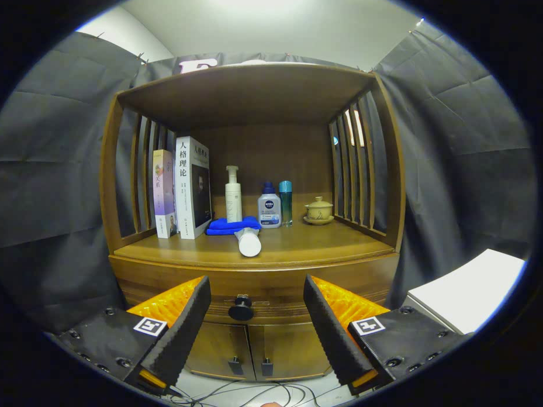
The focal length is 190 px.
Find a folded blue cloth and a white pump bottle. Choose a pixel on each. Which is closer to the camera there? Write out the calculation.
Folded blue cloth: at (232, 226), depth ≈ 46.1 cm
White pump bottle: at (232, 195), depth ≈ 51.5 cm
Depths: 46.1 < 51.5
Answer: folded blue cloth
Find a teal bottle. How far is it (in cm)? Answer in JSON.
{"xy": [286, 202], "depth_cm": 52.2}
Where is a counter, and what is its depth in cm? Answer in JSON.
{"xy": [314, 242], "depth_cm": 36.3}
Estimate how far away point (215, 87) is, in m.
0.33
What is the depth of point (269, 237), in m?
0.42
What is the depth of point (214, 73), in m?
0.28
